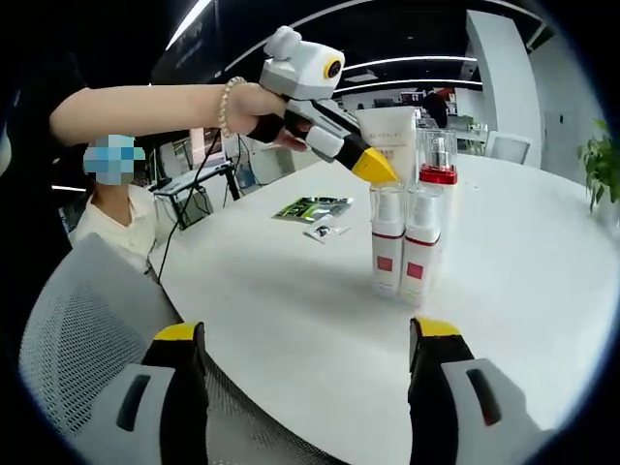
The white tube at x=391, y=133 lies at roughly 6.5 inches from the camera.
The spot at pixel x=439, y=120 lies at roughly 107.0 inches from the camera.
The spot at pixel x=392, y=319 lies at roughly 7.1 inches from the camera.
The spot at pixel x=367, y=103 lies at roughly 194.4 inches from the camera.
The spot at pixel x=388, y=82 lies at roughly 173.9 inches from the camera.
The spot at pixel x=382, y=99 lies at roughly 177.8 inches from the camera.
